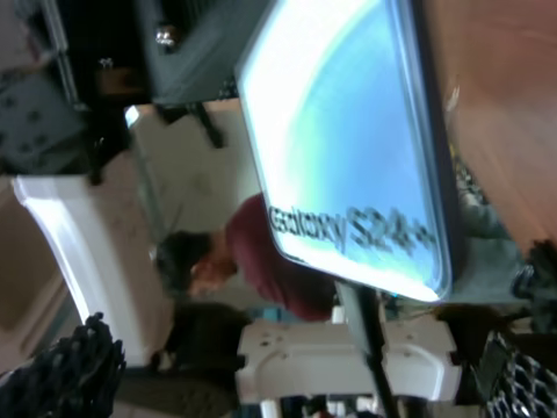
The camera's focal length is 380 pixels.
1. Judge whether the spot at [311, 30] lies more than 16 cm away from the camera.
no
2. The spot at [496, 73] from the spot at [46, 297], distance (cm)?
274.6 cm
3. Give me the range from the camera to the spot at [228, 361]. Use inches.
13.2 in
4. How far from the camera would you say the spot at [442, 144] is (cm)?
6.8 cm
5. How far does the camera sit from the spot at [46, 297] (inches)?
97.9 in
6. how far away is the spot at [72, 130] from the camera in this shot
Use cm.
22.5 cm
